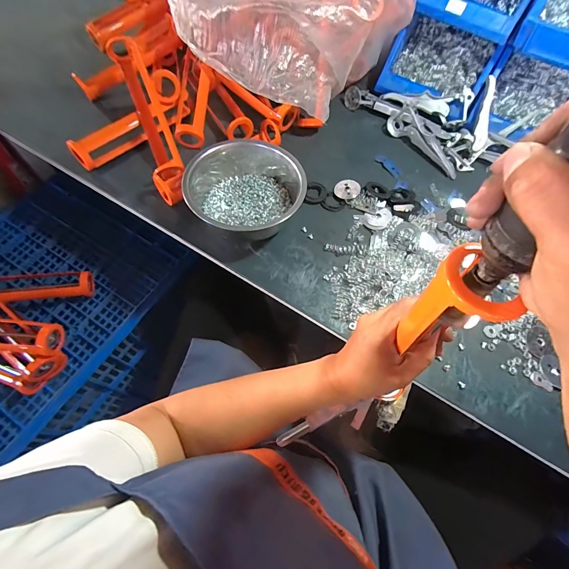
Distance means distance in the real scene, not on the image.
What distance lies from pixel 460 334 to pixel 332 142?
0.447 m

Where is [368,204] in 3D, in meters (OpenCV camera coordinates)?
(0.152, -0.143, 0.572)

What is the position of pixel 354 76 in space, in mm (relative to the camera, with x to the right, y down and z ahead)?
(145, -429, 654)

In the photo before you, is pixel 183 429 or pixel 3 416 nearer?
pixel 183 429

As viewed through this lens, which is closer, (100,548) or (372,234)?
(100,548)

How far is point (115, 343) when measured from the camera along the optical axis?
0.642 m

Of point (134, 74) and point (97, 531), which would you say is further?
point (134, 74)

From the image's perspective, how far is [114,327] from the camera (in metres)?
0.659

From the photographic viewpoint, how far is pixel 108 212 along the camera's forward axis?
714 millimetres

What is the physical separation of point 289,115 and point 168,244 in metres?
0.388

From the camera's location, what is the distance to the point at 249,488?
263 millimetres

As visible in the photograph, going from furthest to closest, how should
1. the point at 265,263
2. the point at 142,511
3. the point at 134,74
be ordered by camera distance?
the point at 134,74 → the point at 265,263 → the point at 142,511

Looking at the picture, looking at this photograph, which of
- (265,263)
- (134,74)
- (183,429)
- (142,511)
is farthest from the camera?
(134,74)

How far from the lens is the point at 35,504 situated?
18.4 centimetres

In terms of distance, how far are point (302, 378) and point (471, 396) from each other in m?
0.255

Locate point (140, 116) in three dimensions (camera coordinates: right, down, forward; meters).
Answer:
(-0.267, -0.311, 0.589)

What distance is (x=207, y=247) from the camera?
0.522 meters

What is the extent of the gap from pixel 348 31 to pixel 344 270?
40.5cm

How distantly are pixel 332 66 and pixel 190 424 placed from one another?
623 mm

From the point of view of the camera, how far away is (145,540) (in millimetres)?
194

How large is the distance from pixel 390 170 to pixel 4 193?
949mm

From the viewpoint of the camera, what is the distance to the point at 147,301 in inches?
26.50

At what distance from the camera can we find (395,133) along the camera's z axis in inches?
26.23
